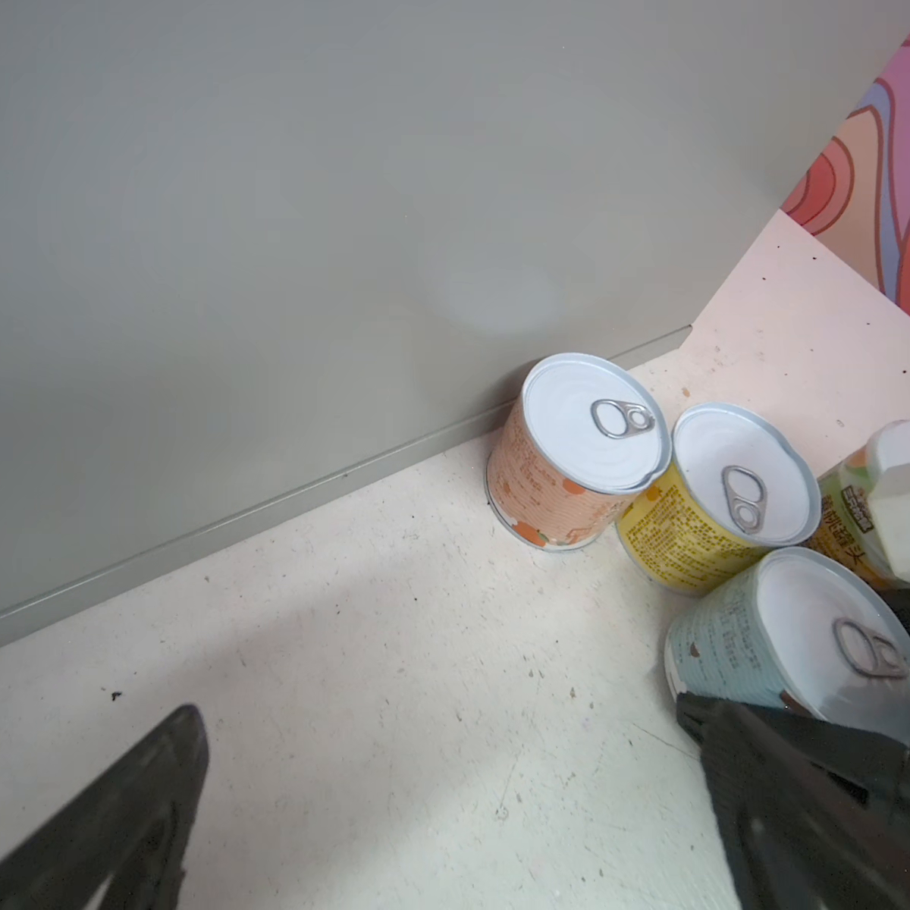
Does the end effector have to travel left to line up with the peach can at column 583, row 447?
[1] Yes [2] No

2

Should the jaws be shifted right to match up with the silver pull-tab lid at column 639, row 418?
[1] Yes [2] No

1

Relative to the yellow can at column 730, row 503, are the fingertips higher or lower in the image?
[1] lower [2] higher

1

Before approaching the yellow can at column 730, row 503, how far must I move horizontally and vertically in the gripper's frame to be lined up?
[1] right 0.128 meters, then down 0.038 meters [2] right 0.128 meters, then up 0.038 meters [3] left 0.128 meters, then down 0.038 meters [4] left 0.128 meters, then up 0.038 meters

1

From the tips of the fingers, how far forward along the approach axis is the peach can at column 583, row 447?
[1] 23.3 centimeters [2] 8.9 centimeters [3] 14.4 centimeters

3

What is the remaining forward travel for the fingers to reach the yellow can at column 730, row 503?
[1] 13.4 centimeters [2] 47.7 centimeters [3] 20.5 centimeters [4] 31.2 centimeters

1

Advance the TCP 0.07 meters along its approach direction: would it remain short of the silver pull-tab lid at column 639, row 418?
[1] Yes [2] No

1

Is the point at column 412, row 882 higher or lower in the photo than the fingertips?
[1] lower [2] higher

1

